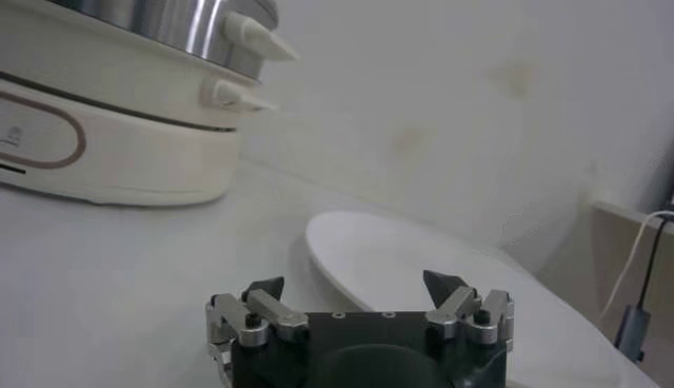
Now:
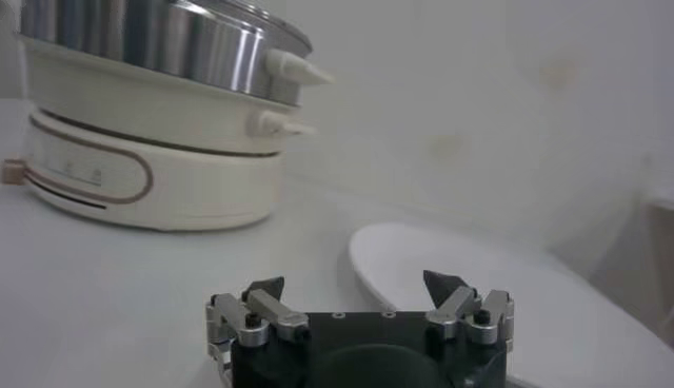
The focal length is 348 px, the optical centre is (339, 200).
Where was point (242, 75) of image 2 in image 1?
[199, 37]
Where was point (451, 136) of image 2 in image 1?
[415, 131]
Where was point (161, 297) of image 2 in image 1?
[85, 275]
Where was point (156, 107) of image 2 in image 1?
[93, 60]
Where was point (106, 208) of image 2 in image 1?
[26, 172]
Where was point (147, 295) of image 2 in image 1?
[68, 272]
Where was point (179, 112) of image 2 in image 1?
[121, 69]
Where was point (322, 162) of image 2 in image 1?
[284, 148]
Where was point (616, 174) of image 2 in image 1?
[565, 179]
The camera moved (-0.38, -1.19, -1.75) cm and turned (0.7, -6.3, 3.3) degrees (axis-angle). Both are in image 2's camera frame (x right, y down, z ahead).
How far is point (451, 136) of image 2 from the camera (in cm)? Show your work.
Same point in image 1: (415, 131)
Lens distortion: small
With the camera's turn undone = (415, 131) rotated by (-0.7, 6.3, -3.3) degrees = (452, 128)
Parallax in y = 128 - 136 = -8 px, too small to triangulate
Depth by eye ≈ 67.1 cm
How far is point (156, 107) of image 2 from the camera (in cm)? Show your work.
Same point in image 1: (93, 60)
Lens distortion: small
With the camera's turn undone = (93, 60) rotated by (-0.7, 6.3, -3.3) degrees = (141, 86)
Parallax in y = 86 - 107 = -21 px
Pixels from centre = 86 - 200 = -114 px
Depth = (focal length × move down - pixels from centre × move ahead) / parallax = (348 × (-1.19) - (-114) × (-1.75)) / (-21) = (-414.12 - 199.5) / (-21) = -613.62 / (-21) = 29.2 cm
